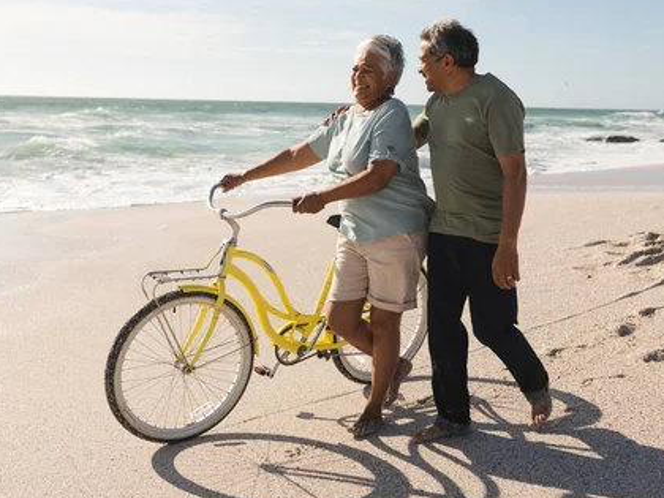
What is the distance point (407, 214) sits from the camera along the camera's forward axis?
3504 mm

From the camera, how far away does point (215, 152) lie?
77.5 ft

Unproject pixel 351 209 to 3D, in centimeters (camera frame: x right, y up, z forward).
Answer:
(9, 18, 353)

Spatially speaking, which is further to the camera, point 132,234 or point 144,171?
point 144,171

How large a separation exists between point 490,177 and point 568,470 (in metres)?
1.25

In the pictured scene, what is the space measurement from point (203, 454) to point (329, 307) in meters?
0.86

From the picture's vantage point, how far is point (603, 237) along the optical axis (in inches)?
295

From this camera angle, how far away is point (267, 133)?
34291 millimetres

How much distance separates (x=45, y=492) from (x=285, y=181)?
1171 centimetres

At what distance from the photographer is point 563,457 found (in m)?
3.44

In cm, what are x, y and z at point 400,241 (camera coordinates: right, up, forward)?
(30, 4, 351)

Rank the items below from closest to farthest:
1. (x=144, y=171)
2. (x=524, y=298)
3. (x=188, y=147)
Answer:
1. (x=524, y=298)
2. (x=144, y=171)
3. (x=188, y=147)

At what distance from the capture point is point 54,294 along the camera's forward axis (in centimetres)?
603

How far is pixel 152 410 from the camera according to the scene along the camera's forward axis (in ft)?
13.0

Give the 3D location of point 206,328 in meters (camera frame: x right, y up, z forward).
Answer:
(-0.57, -0.36, 3.67)

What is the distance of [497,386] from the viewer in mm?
4283

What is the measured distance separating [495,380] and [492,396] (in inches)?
8.5

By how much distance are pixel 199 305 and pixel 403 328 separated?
1.46 metres

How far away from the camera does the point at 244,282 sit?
368cm

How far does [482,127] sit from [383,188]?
493mm

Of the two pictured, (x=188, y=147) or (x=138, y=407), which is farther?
(x=188, y=147)

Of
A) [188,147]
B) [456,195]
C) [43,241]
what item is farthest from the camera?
[188,147]

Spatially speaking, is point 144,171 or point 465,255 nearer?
point 465,255
